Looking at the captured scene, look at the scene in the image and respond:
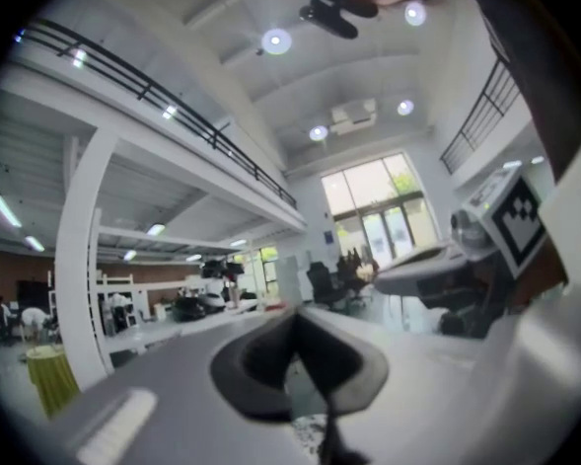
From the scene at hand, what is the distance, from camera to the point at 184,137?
1.041 metres

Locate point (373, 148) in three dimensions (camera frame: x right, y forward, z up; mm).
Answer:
(2631, 4000, 2697)

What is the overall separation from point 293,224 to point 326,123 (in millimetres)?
3223

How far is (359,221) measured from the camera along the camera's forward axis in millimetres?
4407

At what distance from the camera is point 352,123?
367.8 cm

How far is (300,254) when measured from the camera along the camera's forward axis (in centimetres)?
459.3

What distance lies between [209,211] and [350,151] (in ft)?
14.099

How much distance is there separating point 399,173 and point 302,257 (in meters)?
4.268

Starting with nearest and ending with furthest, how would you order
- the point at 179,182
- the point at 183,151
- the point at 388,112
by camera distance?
the point at 183,151 → the point at 179,182 → the point at 388,112

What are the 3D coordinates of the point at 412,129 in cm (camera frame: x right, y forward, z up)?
(381.7, 327.9, 325.5)

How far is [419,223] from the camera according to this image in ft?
12.086

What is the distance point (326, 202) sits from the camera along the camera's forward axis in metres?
4.693

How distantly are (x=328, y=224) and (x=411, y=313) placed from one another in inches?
127.48

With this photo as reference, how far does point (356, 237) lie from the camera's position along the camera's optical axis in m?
4.350

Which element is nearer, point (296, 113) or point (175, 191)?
point (175, 191)

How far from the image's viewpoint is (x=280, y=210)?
3279mm

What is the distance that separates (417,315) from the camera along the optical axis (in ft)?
5.432

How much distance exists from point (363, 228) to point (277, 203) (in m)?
2.887

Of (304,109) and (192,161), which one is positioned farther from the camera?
(304,109)

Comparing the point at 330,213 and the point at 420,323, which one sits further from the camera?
the point at 330,213

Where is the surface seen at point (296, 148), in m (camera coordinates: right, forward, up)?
(0.191, 4.648, 2.853)

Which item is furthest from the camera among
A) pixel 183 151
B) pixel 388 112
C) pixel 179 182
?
pixel 388 112

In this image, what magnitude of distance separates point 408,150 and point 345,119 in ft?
7.672
